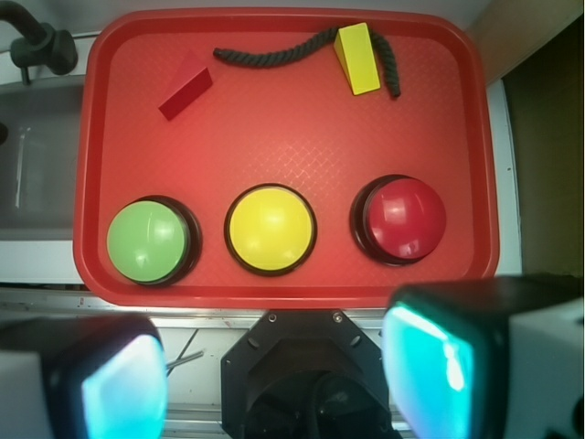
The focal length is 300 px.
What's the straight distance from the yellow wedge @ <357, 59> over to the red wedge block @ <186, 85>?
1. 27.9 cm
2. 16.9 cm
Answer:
2.
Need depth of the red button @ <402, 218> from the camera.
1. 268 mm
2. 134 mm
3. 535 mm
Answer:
1.
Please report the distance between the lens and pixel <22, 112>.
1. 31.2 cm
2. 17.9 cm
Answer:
1.
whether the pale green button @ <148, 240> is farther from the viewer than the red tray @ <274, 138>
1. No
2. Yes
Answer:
1.
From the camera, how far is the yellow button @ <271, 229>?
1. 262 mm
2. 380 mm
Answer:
1.
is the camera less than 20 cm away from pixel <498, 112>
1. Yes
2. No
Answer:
2.
